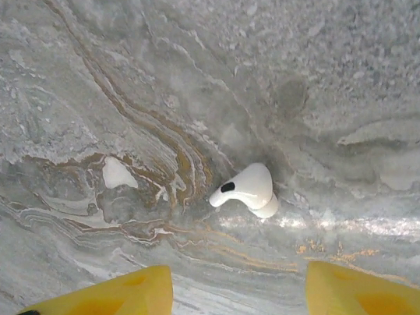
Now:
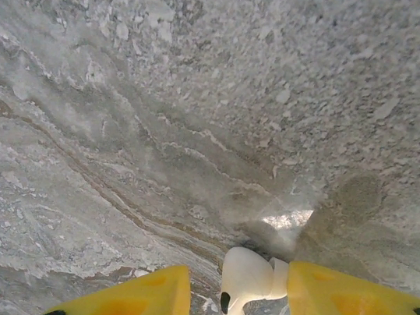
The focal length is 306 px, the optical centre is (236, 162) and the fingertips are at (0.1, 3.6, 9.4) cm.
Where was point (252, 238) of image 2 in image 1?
[209, 128]
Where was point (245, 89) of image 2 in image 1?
[227, 1]
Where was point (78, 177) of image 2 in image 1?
[79, 61]
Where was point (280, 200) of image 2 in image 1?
[235, 96]
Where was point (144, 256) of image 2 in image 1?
[117, 143]
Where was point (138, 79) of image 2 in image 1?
out of view
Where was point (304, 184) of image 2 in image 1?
[254, 83]
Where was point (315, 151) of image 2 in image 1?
[266, 56]
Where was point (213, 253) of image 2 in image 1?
[175, 141]
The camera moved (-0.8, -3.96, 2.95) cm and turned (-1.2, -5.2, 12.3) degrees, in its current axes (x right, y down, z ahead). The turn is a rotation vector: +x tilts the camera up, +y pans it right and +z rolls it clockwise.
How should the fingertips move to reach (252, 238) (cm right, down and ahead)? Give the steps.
In image 1: (209, 128)
Lens distortion: small
Without the rotation = (209, 128) rotated by (1.2, 5.2, -12.3) degrees = (229, 125)
Shift in y = 125 - 238 = -113 px
Pixels from centre = 125 - 162 = -37 px
Depth = (focal length * move down - pixels from centre * move ahead) / shift = (306 * (-3.96) - (-37) * 2.95) / (-113) = (-1211.76 - (-109.15)) / (-113) = -1102.61 / (-113) = 9.8 cm
Right of the camera = (x - centre x) * depth / focal length = (252 - 236) * 9.8 / 306 = 0.5 cm
Down from the camera = (y - centre y) * depth / focal length = (238 - 162) * 9.8 / 306 = 2.4 cm
Offset = (right, down, depth) - fingertips = (0.5, 2.4, 9.8) - (0.1, 3.6, 9.4) = (0.4, -1.2, 0.4) cm
Would the fingertips close on that exact spot? maybe
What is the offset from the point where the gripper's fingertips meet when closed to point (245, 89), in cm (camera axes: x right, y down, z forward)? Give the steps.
In image 1: (227, 1)
Lens distortion: small
Without the rotation = (227, 1) rotated by (1.2, 5.2, -12.3) degrees = (220, -4)
Shift in y = -4 - 89 = -93 px
Pixels from centre = -4 - 162 = -166 px
Depth = (focal length * move down - pixels from centre * move ahead) / shift = (306 * (-3.96) - (-166) * 2.95) / (-93) = (-1211.76 - (-489.7)) / (-93) = -722.06 / (-93) = 7.8 cm
Right of the camera = (x - centre x) * depth / focal length = (245 - 236) * 7.8 / 306 = 0.2 cm
Down from the camera = (y - centre y) * depth / focal length = (89 - 162) * 7.8 / 306 = -1.9 cm
Offset = (right, down, depth) - fingertips = (0.2, -1.9, 7.8) - (0.1, 3.6, 9.4) = (0.1, -5.5, -1.6) cm
Would the fingertips close on that exact spot? no
